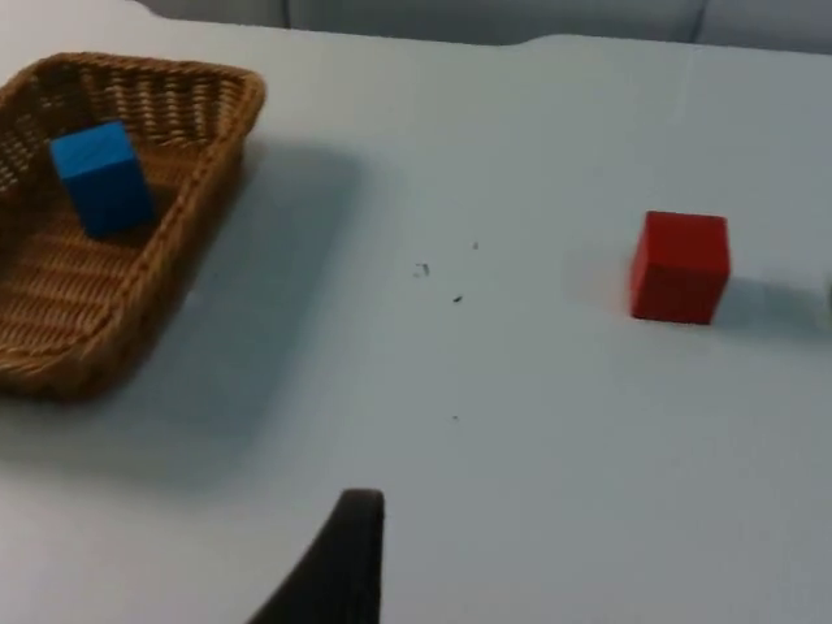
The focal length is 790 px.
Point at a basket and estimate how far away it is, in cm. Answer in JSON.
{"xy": [85, 302], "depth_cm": 54.6}
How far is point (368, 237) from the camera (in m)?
0.588
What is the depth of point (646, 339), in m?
0.513
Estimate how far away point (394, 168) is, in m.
0.640
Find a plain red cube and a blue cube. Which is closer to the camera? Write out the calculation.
Plain red cube: pixel (680, 272), depth: about 48.7 cm
Blue cube: pixel (96, 161), depth: about 55.8 cm
Compare the depths: 48.7 < 55.8
Closer: plain red cube
